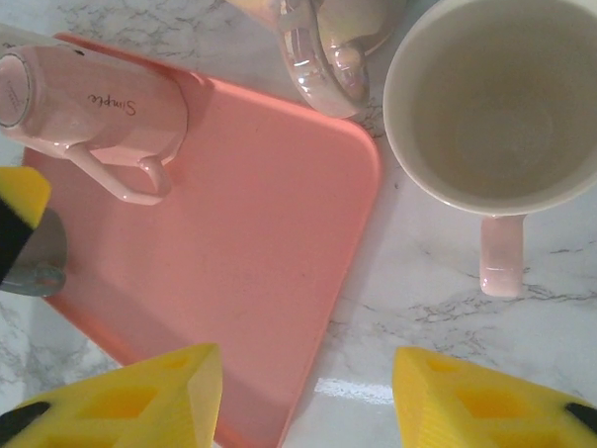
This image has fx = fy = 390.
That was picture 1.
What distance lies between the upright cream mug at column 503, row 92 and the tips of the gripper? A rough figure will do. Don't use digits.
Nineteen centimetres.
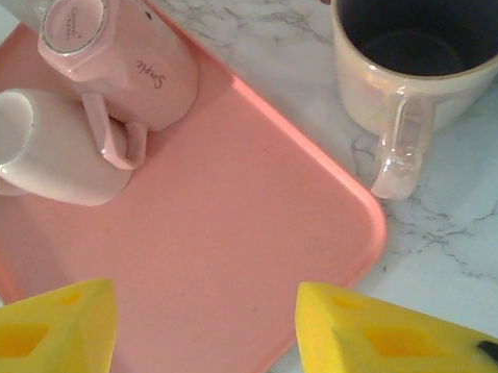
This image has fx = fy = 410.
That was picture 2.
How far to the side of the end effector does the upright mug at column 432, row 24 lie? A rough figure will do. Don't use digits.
Right fifteen centimetres.
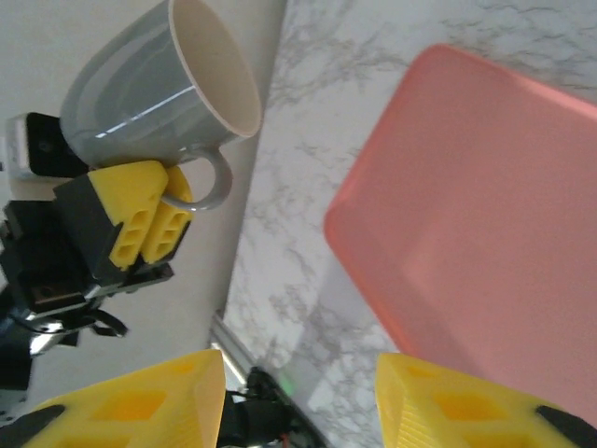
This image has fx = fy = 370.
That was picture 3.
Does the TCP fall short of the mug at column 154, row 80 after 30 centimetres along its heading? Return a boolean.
False
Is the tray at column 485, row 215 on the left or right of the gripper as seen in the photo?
Right.
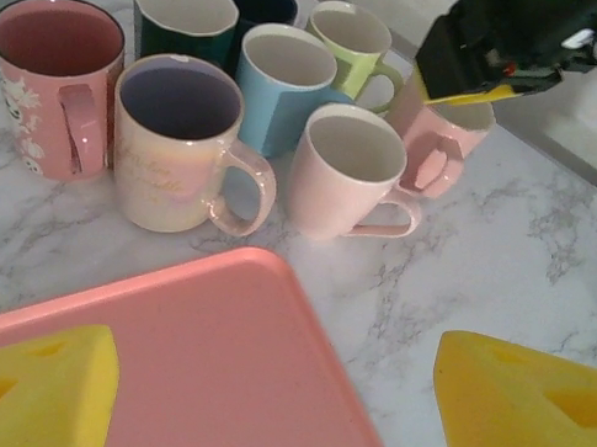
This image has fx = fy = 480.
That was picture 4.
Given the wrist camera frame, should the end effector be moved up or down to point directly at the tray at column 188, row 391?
Down.
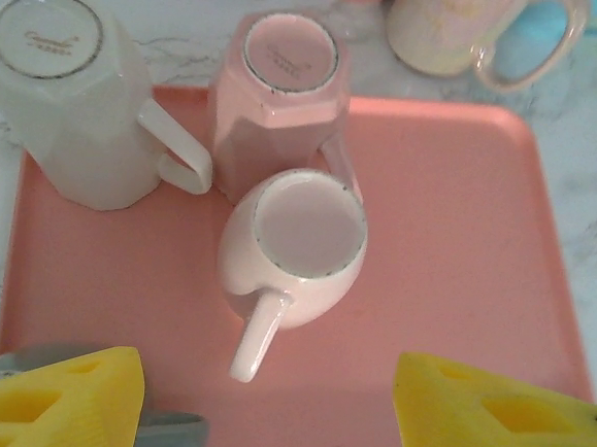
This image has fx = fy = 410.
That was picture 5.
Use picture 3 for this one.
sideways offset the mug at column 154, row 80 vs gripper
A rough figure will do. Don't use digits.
Left seven centimetres.
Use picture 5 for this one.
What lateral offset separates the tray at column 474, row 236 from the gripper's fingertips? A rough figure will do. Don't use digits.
Right fifteen centimetres.
